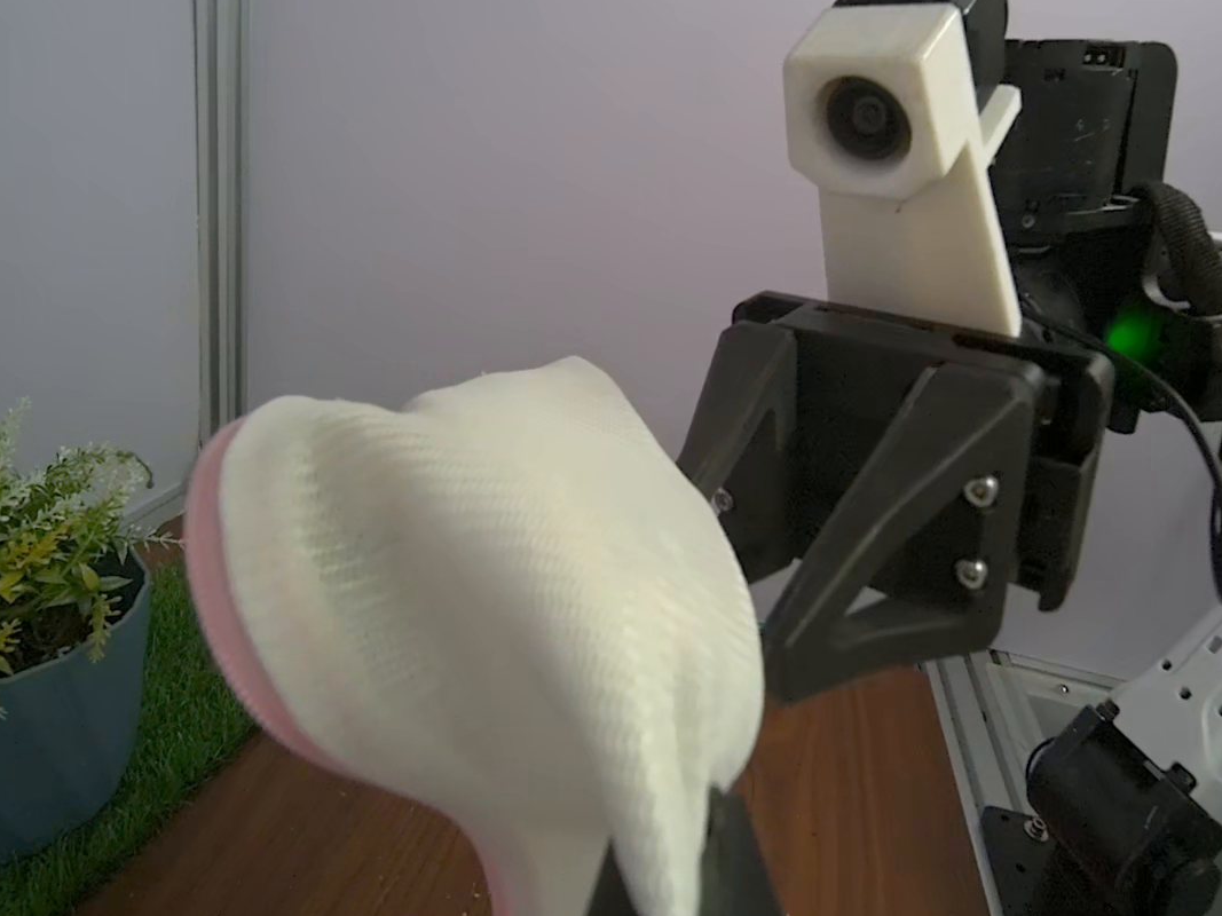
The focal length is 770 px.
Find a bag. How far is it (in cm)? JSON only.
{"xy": [482, 581], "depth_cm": 8.2}
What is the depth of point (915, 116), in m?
0.160
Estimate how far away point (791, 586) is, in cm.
14.9
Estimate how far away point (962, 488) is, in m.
0.173
